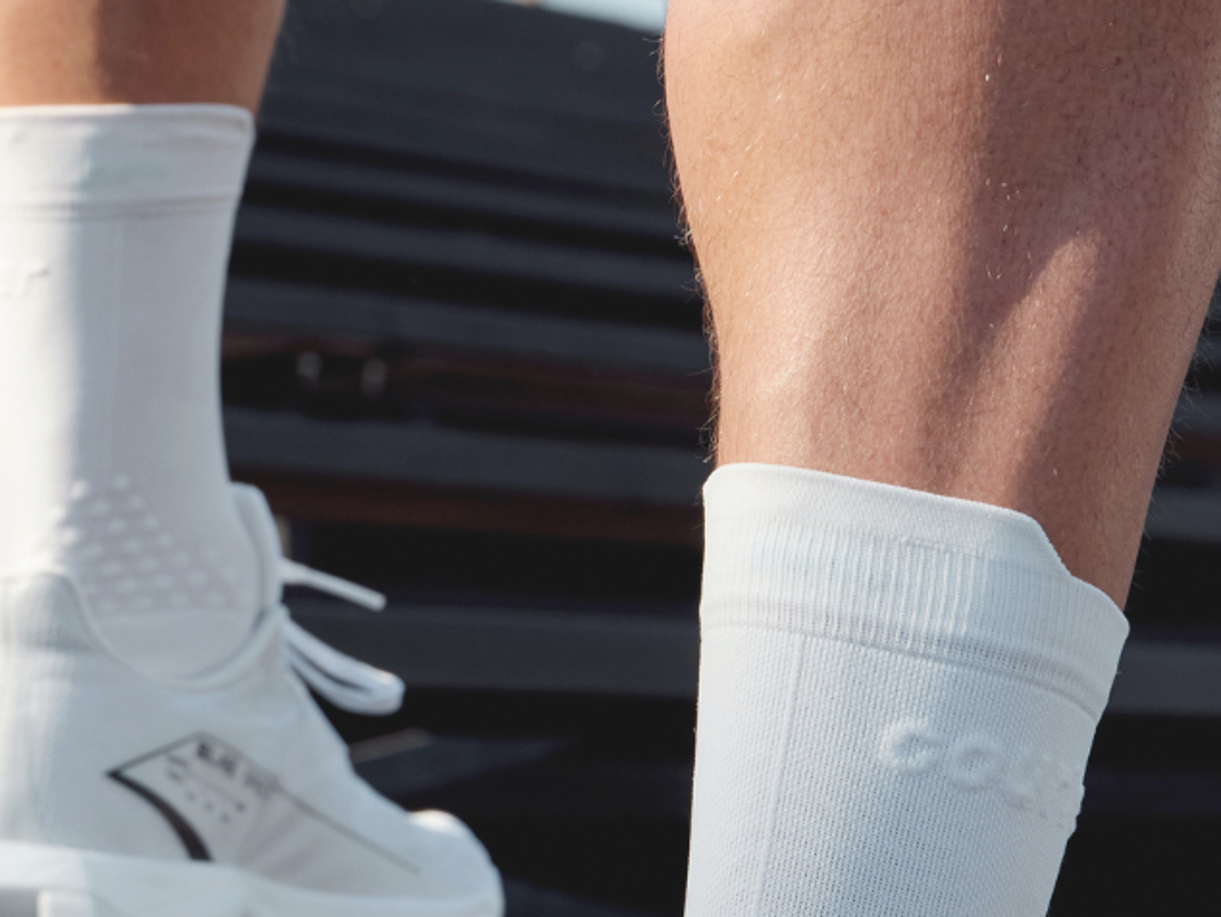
depth reading for the ribbed sock cuff @ x=906, y=575	71.7cm
the ribbed sock cuff @ x=906, y=575 estimated length	8.1cm
